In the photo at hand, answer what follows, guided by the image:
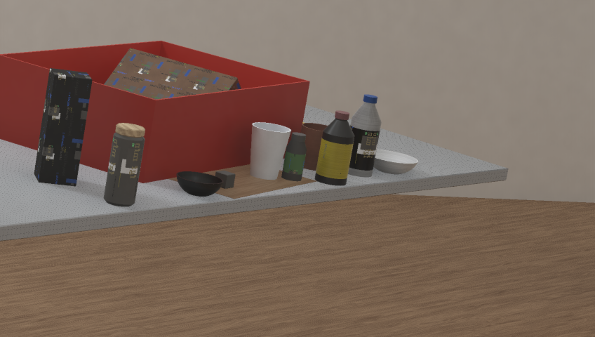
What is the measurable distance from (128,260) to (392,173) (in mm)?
1811

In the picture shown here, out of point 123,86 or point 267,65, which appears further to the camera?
point 267,65

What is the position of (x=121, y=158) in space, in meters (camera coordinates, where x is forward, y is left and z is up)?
(4.355, 0.330, 0.019)

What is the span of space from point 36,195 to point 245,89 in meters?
0.665

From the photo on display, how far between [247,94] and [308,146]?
0.210 metres

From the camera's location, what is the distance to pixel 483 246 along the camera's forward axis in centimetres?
767.8

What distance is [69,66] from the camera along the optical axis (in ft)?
16.328

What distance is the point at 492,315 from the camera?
6.835m

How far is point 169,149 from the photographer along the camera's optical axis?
4654mm

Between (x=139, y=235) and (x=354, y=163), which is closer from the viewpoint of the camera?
(x=354, y=163)

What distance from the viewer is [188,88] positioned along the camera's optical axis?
16.092 ft

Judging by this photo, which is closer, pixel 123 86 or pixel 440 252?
pixel 123 86

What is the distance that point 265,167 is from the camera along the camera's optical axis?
15.804ft

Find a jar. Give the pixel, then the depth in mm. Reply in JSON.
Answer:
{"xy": [124, 165], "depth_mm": 4358}

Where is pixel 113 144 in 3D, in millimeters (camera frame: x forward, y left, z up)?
(4366, 347, 44)

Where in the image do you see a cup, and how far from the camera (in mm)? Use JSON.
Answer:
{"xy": [267, 149], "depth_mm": 4805}

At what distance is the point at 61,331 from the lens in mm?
5951

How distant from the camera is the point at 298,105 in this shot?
5062mm

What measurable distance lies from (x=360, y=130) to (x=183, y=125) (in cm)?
48.4
